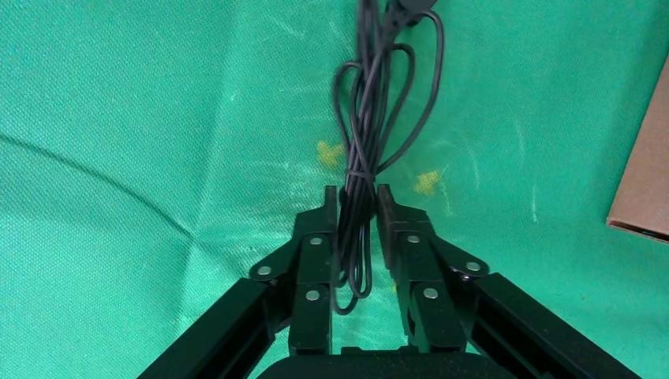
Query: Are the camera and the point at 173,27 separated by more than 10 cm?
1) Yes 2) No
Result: 1)
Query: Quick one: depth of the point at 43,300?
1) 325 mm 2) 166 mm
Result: 2)
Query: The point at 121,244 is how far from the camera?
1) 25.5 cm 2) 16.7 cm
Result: 2)
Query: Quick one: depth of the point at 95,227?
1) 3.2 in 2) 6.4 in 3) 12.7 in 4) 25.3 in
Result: 2)
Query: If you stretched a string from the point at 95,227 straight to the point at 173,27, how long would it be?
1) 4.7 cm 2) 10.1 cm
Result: 2)
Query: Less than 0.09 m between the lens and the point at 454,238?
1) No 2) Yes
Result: 1)
